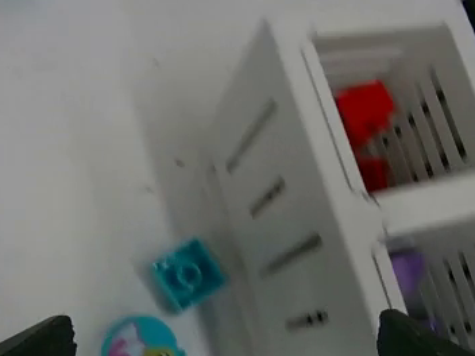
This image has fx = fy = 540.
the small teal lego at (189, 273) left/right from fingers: 0.025 metres to the left.
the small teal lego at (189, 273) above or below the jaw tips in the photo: Above.
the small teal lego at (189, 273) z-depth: 0.299 metres.
